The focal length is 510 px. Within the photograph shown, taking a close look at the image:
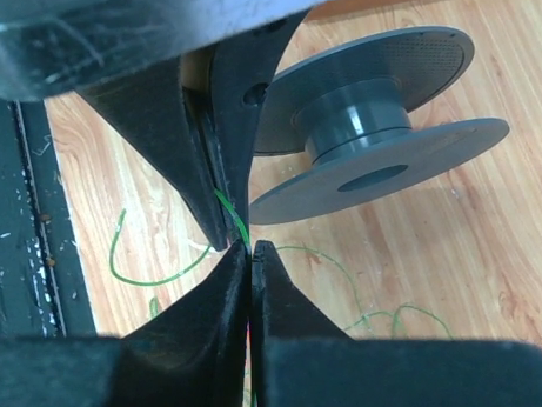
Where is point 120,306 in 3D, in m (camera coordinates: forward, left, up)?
(0.457, 0.135, -0.092)

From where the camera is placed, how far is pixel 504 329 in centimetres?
45.5

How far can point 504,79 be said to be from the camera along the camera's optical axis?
1.646 feet

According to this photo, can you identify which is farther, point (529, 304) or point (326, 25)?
point (326, 25)

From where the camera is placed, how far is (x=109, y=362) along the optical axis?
0.110 feet

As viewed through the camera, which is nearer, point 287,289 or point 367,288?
point 287,289

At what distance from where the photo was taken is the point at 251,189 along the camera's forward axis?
479 millimetres

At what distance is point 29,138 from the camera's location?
490mm

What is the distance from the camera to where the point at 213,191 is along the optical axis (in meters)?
0.160

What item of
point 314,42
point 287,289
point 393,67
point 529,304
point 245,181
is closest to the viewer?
point 287,289

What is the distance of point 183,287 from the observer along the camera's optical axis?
1.512 ft

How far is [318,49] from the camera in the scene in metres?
0.507

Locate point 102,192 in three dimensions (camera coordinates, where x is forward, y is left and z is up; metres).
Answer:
(0.477, 0.158, 0.011)

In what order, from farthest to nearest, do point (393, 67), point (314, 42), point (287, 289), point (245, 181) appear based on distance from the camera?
point (314, 42) > point (393, 67) > point (245, 181) > point (287, 289)

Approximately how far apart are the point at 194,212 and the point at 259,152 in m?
0.278

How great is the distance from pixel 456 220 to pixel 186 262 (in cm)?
25.5

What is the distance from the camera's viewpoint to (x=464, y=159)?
1.269 ft

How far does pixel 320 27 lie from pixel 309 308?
0.465m

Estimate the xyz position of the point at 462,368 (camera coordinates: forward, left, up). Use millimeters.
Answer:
(33, -12, -11)

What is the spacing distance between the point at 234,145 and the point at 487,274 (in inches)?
15.36

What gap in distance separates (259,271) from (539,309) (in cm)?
42.8

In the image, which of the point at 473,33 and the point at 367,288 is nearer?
the point at 367,288

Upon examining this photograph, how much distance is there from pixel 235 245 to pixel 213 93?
1.71 inches
